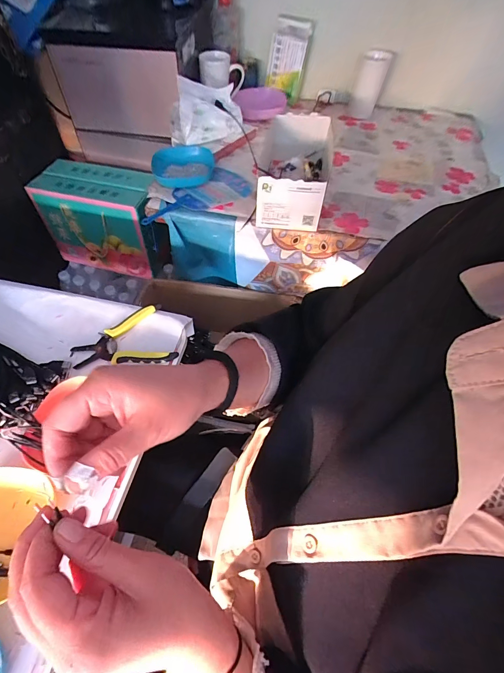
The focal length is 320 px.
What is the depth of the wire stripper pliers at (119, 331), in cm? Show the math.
Opposite edges: (73, 365), (178, 356)
Actual size parallel to the image plane ≈ 17.3 cm
Size in pixels = √((178 - 73)² + (365 - 356)²) = 105 px
Depth = focal length × actual size / size in pixels = 320 × 17.3 / 105 = 52.7 cm
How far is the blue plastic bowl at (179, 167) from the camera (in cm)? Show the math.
Opposite edges: (151, 167), (214, 167)
Actual size parallel to the image plane ≈ 14.6 cm
Size in pixels = 214 - 151 = 63 px
Depth = focal length × actual size / size in pixels = 320 × 14.6 / 63 = 74.2 cm
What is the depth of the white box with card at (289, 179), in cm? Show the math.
Opposite edges: (299, 113), (289, 231)
Actual size parallel to the image plane ≈ 24.5 cm
Size in pixels = √((299 - 289)² + (231 - 113)²) = 118 px
Depth = focal length × actual size / size in pixels = 320 × 24.5 / 118 = 66.4 cm
